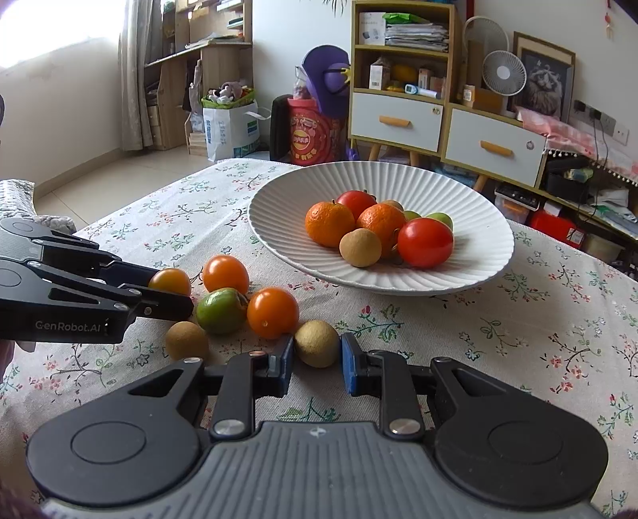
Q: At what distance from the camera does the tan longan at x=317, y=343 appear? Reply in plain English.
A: Estimated at 14.6 cm.
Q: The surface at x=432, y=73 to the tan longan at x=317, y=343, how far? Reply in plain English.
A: Estimated: 123.1 cm.
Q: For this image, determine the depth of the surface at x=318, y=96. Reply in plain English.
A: Depth: 109.4 cm.
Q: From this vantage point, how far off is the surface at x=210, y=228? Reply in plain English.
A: Depth: 27.4 cm.
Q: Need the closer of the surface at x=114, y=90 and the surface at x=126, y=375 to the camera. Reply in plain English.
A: The surface at x=126, y=375, by the look of it.
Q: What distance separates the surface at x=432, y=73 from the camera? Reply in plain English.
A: That's 92.9 cm.
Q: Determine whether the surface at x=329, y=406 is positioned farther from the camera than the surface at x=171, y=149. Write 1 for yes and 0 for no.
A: 0
